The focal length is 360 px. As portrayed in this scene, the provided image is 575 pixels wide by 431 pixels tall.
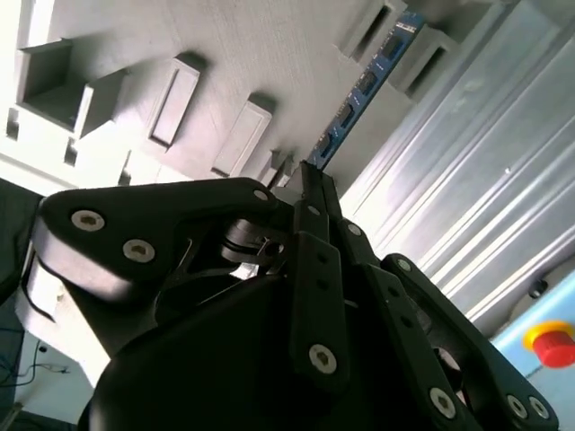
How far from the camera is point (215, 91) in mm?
218

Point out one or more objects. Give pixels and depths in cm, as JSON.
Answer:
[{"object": "red button", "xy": [549, 346], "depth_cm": 26.5}]

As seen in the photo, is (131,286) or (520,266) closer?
(131,286)

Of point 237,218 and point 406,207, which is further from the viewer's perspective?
point 406,207

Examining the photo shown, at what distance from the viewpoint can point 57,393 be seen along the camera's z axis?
68.66 inches

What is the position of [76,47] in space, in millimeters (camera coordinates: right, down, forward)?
(-123, -97, 207)

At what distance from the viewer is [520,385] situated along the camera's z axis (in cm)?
9.1

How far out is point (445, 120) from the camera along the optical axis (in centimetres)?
22.9

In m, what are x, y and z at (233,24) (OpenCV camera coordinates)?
(-0.030, -0.105, 0.197)

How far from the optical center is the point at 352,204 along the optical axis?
26.4 centimetres

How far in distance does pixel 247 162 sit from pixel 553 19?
0.20m

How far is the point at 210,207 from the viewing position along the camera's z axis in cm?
9.9

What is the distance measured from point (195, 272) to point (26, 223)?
4.939 ft

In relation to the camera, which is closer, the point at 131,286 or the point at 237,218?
the point at 131,286

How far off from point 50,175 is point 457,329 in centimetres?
28.3

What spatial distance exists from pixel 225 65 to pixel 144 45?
0.05 metres

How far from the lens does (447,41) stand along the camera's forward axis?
7.01 inches

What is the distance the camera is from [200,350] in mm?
65
